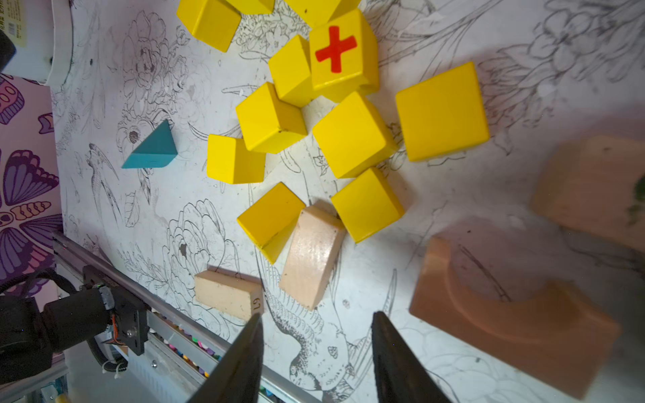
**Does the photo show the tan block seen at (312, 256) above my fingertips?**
Yes

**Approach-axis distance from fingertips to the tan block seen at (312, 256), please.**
About 5.3 centimeters

